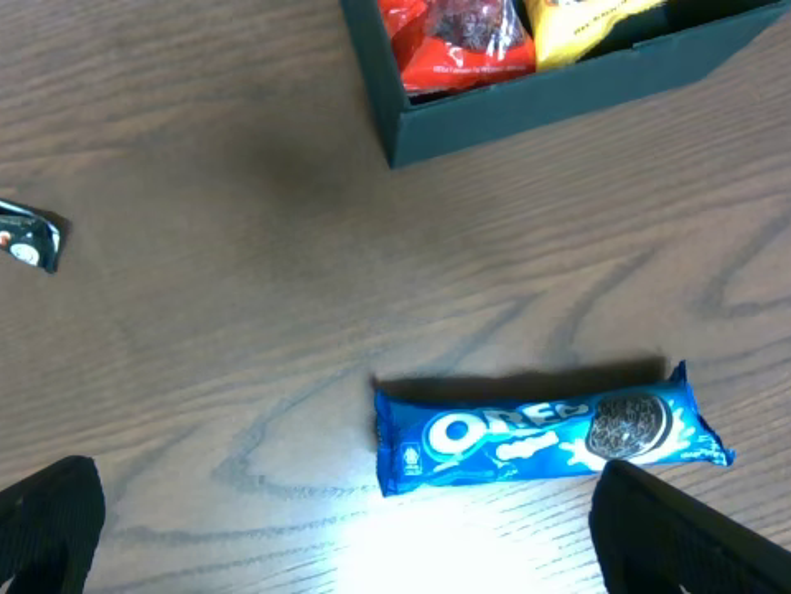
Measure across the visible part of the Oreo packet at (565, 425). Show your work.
Physical size ≈ 16.6 cm
Edge pixels: (380, 442), (700, 414)
Size in pixels = √((700 - 380)² + (442 - 414)²) = 321 px
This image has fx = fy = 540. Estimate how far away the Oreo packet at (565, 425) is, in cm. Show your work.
Depth = focal length × physical size / size in pixels = 540 × 16.6 / 321 = 27.9 cm
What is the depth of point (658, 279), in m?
0.32
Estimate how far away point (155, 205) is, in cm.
33.8
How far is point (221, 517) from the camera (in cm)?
31.7
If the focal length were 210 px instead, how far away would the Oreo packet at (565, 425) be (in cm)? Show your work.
Depth = focal length × physical size / size in pixels = 210 × 16.6 / 321 = 10.9 cm
